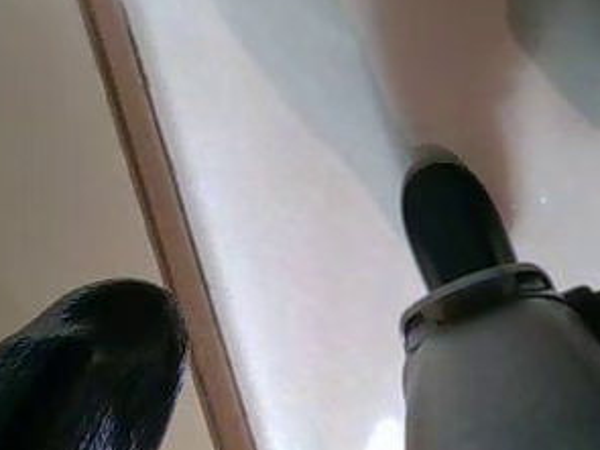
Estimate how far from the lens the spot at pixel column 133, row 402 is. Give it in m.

0.087 m.

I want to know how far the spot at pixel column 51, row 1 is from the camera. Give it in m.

0.560 m.

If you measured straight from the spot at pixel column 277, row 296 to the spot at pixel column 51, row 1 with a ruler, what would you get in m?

0.266 m.

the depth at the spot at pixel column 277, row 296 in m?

0.655 m.

